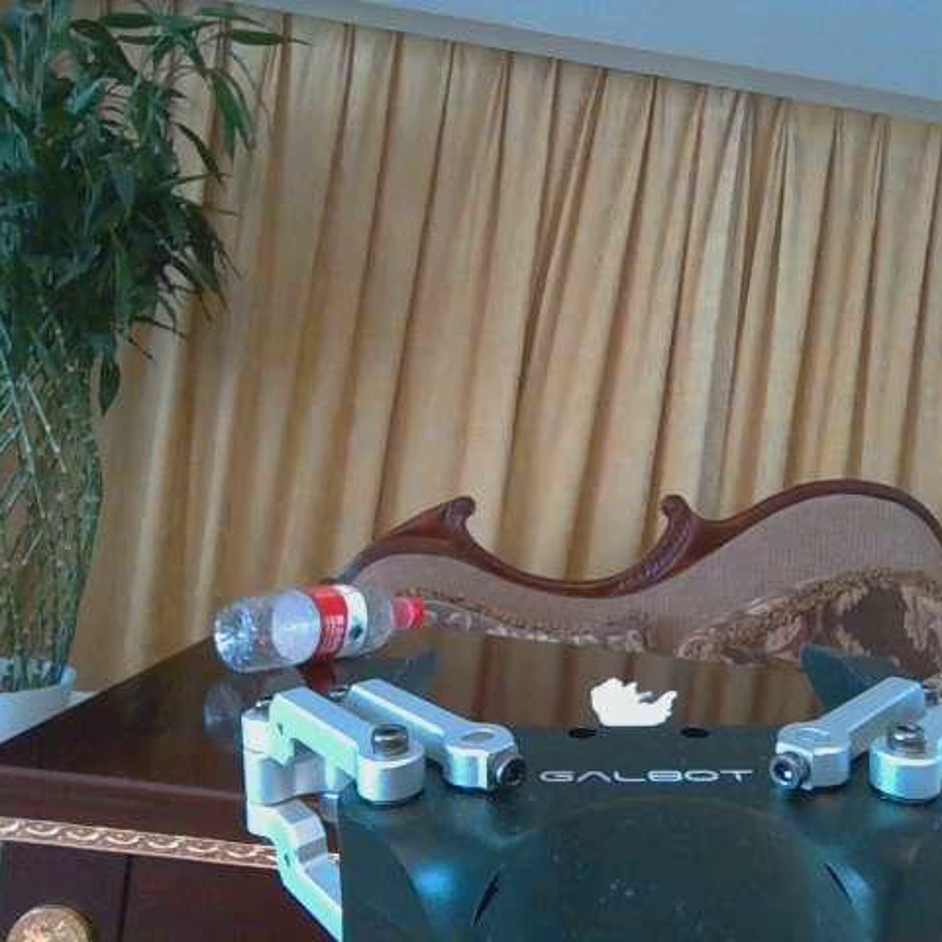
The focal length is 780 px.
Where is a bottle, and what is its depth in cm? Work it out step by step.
Position in the image: (324, 623)
Edges: (313, 588), (324, 660)
Size in the image = √((324 - 313)² + (660 - 588)²) = 73 px
Actual size ≈ 6.2 cm
Depth = focal length · actual size / size in the image = 780 · 6.2 / 73 = 66.2 cm
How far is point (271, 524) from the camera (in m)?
2.509
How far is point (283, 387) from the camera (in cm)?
249.9
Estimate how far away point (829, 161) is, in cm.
264.2
